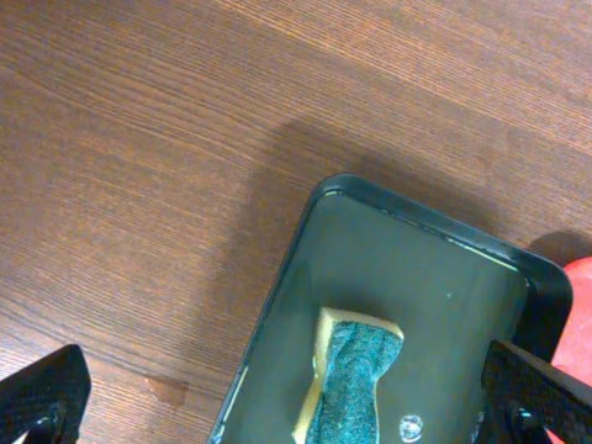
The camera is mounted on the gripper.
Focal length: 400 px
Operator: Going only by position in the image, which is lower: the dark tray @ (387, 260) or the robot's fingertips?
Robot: The robot's fingertips are lower in the image.
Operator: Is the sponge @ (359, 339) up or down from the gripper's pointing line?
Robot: It's down.
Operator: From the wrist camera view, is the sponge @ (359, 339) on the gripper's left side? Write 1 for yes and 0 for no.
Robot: 0
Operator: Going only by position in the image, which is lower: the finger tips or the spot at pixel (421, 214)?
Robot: The finger tips are lower in the image.
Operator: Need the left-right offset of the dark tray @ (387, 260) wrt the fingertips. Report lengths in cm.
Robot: Best guess: 7.3 cm to the right.
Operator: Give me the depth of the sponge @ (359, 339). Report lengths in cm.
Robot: Depth: 26.1 cm.
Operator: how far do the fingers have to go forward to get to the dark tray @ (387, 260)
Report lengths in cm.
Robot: About 18.1 cm along the axis.
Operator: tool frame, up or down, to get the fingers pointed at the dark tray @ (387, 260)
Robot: It's down in the gripper's frame.
